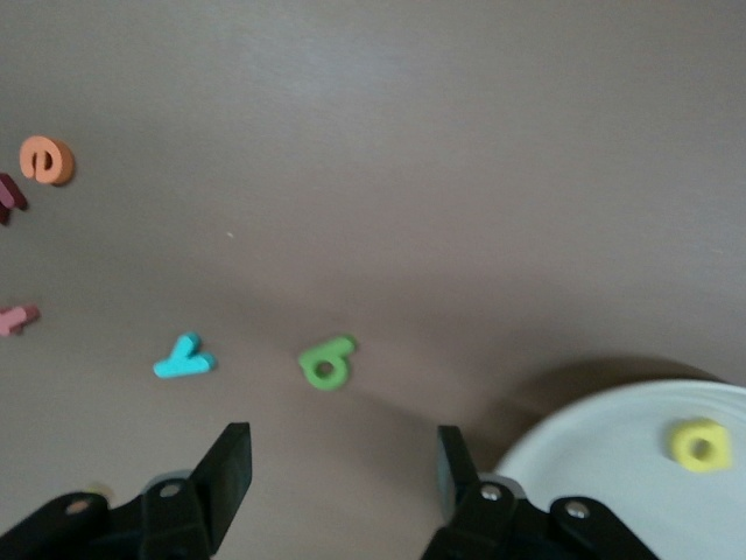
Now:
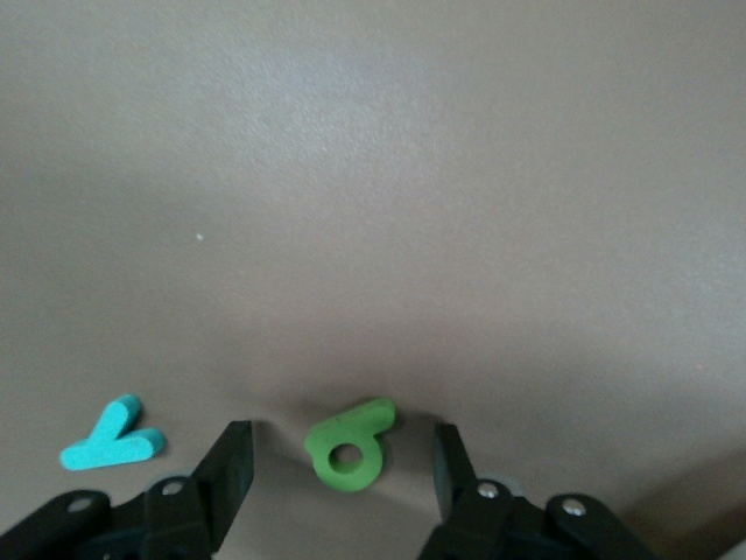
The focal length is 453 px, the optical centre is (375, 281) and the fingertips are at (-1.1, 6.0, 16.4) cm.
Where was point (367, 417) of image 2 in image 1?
[338, 346]
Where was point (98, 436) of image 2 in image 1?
[175, 357]
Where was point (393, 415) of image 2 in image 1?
[353, 346]
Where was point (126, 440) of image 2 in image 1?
[192, 359]
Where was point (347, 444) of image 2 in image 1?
[325, 362]
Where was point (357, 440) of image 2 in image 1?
[331, 359]
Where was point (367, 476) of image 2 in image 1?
[339, 381]
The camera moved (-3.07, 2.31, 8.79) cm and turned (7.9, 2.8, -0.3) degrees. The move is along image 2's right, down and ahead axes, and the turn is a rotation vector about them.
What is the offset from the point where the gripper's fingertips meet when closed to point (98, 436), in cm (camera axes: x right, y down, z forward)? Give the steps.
In image 1: (175, 357)
Lens distortion: small
Corrected for the turn = (175, 357) rotated by (-7.9, -2.8, 0.3) degrees = (140, 425)
Parallax in x = 140 - 98 = 42 px
Pixels from centre = 140 - 375 = -235 px
Depth = (focal length · move right - pixels from centre · move ahead) / parallax = (453 · (-3.07) - (-235) · 8.79) / 42 = (-1390.71 - (-2065.65)) / 42 = 674.94 / 42 = 16.1 cm
Right of the camera ≈ -10.0 cm
Down from the camera ≈ 5.6 cm
From the fingertips = (right, down, depth) - fingertips = (-10.0, 5.6, 16.1) - (-1.1, 6.0, 16.4) = (-8.9, -0.4, -0.3) cm
If I closed now, would that point be between the fingertips? no
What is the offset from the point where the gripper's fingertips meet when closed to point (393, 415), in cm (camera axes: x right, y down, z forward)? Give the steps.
In image 1: (353, 346)
Lens distortion: small
Corrected for the turn = (353, 346) rotated by (-7.9, -2.8, 0.3) degrees = (329, 412)
Parallax in x = 329 - 393 = -64 px
Pixels from centre = 329 - 375 = -46 px
Depth = (focal length · move right - pixels from centre · move ahead) / parallax = (453 · (-3.07) - (-46) · 8.79) / (-64) = (-1390.71 - (-404.34)) / (-64) = -986.37 / (-64) = 15.4 cm
Right of the camera = (x - centre x) · depth / focal length = (393 - 375) · 15.4 / 453 = 0.6 cm
Down from the camera = (y - centre y) · depth / focal length = (415 - 281) · 15.4 / 453 = 4.6 cm
From the fingertips = (right, down, depth) - fingertips = (0.6, 4.6, 15.4) - (-1.1, 6.0, 16.4) = (1.7, -1.4, -1.0) cm
If I closed now, would that point be between the fingertips? maybe
